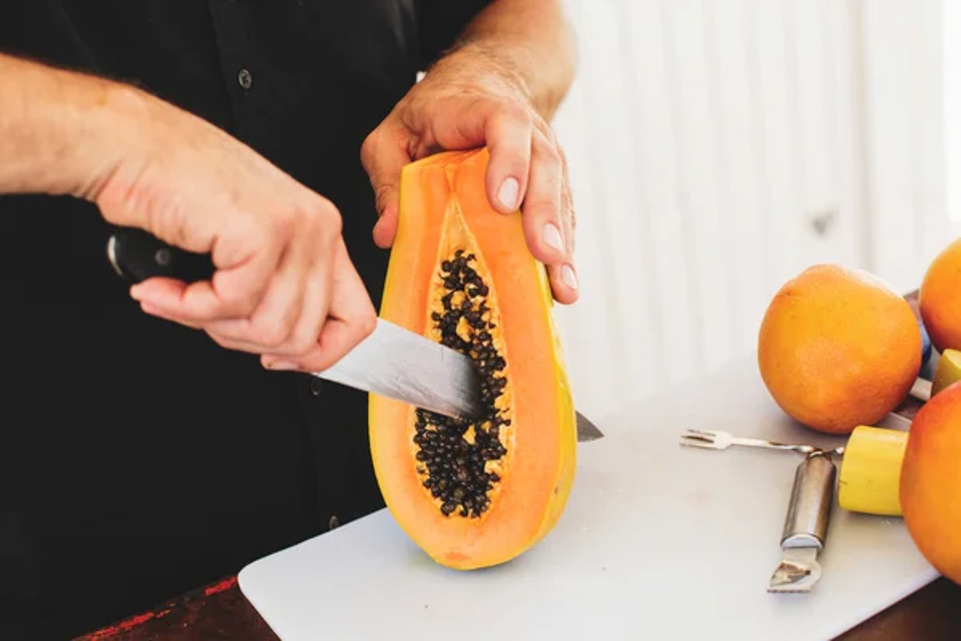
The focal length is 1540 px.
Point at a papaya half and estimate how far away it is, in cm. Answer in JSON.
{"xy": [510, 353], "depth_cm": 77.9}
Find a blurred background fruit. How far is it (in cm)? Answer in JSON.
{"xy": [838, 348], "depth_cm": 79.2}
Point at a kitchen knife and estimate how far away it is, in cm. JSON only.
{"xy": [367, 362], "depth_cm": 71.4}
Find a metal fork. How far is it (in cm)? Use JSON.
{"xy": [745, 443], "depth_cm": 84.6}
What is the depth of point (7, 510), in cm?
82.3
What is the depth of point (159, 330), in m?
0.84
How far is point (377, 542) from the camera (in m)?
0.81
